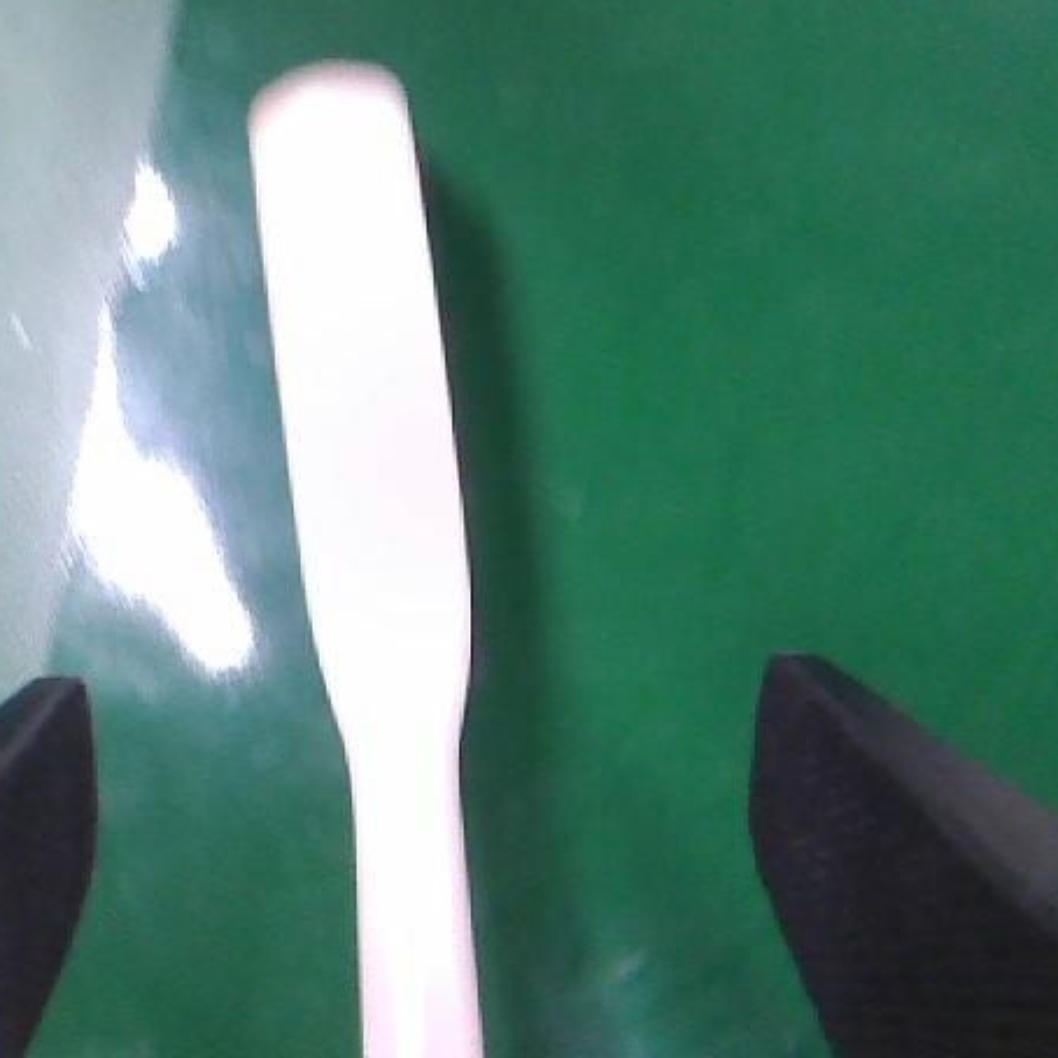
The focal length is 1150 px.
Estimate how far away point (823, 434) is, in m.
0.317
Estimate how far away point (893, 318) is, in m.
0.320
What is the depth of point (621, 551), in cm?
31.5
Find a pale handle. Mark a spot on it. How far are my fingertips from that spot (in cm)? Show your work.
Where the fingertips would meet: at (416, 744), depth ~ 12.0 cm
Pale handle: at (418, 965), depth ~ 23.8 cm
Ahead = object depth - fingertip depth = 23.8 - 12.0 = 11.8 cm
Right of the fingertips ~ 0.0 cm
Down from the fingertips ~ 7.5 cm
Total distance = sqrt(ahead**2 + right**2 + down**2) = sqrt(11.8**2 + 0.0**2 + 7.5**2) = 14.0 cm
